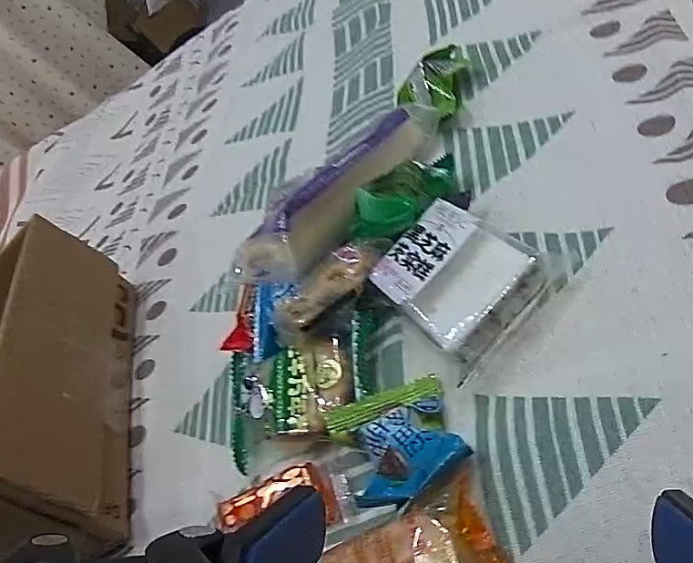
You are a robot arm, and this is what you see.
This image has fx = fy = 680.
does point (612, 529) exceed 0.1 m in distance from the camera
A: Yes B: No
A: Yes
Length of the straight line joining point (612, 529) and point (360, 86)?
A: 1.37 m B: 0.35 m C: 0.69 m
B: 0.35 m
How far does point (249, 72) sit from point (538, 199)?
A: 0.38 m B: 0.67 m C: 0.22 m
A: 0.38 m
